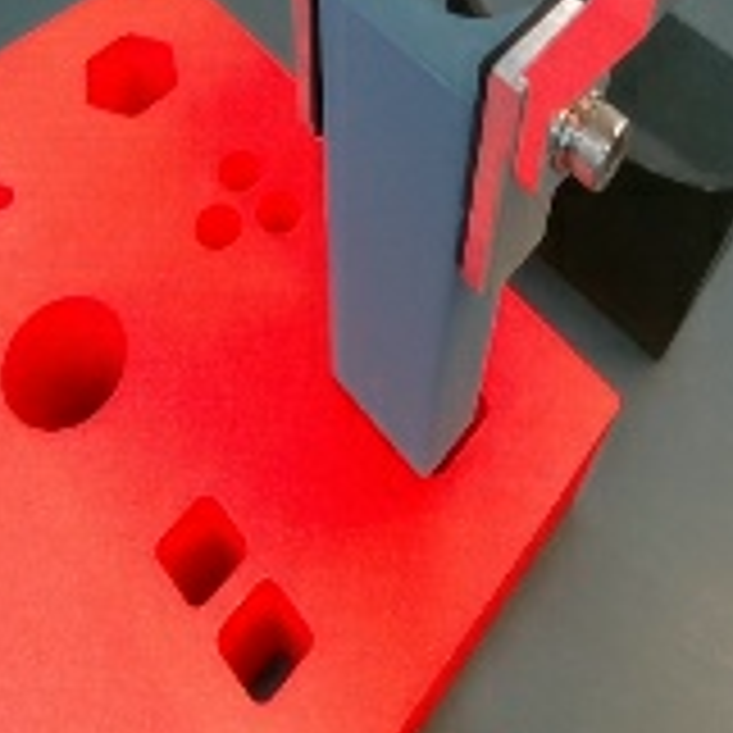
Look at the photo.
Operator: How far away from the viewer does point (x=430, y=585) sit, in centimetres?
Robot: 18.4
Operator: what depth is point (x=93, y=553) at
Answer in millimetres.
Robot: 183
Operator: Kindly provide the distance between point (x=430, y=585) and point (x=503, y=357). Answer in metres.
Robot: 0.058
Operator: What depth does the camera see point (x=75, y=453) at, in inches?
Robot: 7.6
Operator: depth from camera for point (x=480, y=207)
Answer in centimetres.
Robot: 11.8
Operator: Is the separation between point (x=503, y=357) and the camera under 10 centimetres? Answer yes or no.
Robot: No.
